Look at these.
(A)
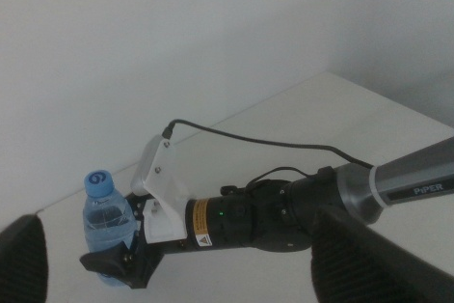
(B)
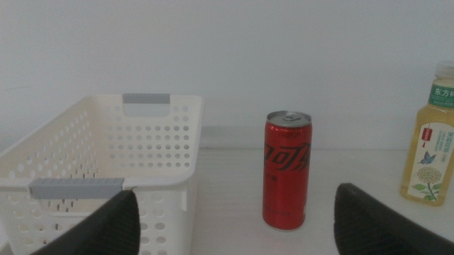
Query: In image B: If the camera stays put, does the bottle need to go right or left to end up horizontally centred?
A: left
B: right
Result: A
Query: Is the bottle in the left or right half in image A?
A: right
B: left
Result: B
